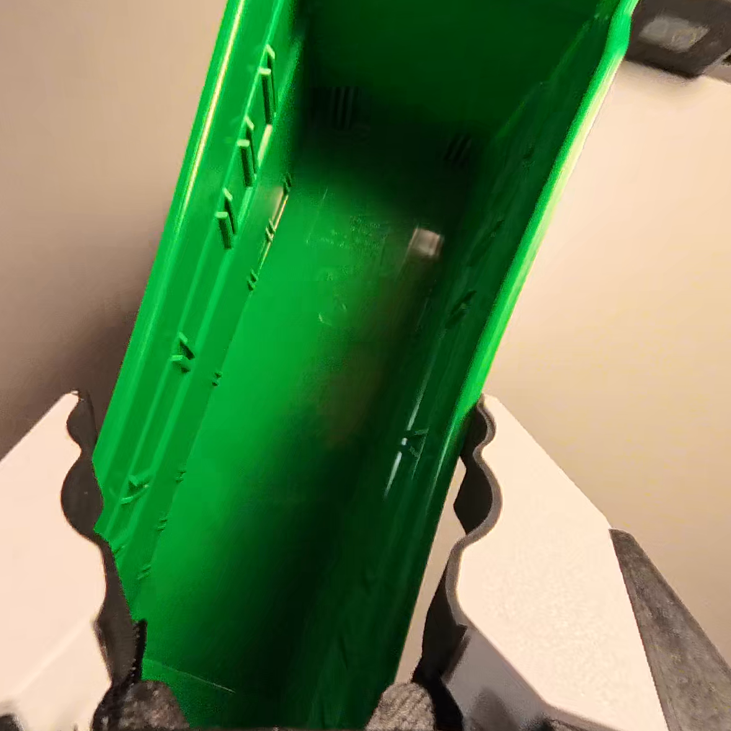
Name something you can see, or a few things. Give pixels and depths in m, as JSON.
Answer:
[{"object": "green bin", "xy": [361, 323], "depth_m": 0.219}]

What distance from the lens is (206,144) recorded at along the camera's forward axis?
135 millimetres

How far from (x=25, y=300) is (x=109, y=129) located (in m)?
0.131

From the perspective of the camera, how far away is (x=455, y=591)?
7.4cm

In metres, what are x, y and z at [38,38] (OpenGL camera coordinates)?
(-0.225, 0.218, -0.333)

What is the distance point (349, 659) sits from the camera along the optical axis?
0.461ft

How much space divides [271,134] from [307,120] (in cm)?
4.2

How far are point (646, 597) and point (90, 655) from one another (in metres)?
0.081

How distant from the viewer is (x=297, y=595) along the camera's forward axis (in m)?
0.201

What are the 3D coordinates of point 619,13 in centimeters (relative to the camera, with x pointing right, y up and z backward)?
(5.8, 8.4, -14.9)

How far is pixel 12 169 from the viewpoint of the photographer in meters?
0.326

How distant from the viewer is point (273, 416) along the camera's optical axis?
20.8 centimetres

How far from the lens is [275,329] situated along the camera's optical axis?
21.3 cm

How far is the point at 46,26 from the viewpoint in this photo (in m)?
0.334
